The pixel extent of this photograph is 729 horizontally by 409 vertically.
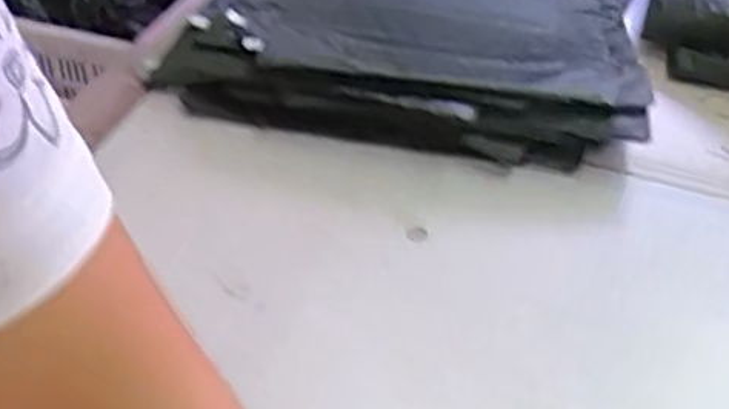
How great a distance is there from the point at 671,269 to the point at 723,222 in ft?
0.260

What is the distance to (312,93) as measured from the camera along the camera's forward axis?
0.647m

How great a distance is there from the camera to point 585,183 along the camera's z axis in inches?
25.41

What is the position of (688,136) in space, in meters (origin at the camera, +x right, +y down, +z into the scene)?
(0.251, -0.053, 0.682)

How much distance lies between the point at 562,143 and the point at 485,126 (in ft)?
0.186

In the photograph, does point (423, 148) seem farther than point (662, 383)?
Yes

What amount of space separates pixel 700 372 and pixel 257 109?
1.161 ft

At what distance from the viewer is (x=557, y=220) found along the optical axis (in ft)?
2.022

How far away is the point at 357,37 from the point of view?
70.5cm

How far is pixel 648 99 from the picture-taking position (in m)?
0.648

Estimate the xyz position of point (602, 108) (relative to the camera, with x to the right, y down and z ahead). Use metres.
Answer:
(0.173, -0.070, 0.643)

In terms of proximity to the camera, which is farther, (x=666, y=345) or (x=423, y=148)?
(x=423, y=148)

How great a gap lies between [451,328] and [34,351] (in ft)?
1.041

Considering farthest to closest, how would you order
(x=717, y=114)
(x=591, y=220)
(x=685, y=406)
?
(x=717, y=114)
(x=591, y=220)
(x=685, y=406)

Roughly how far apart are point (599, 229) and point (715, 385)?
0.141 m

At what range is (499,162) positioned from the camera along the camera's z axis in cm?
64.5

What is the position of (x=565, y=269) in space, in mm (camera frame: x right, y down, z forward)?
(129, 42, 575)

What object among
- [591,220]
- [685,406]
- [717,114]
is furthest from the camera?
[717,114]

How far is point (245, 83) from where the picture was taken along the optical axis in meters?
0.664

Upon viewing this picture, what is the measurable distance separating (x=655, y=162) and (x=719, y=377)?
198 millimetres

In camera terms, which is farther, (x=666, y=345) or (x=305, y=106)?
(x=305, y=106)

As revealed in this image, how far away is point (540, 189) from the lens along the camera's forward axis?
0.639m

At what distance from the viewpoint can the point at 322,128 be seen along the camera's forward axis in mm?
663
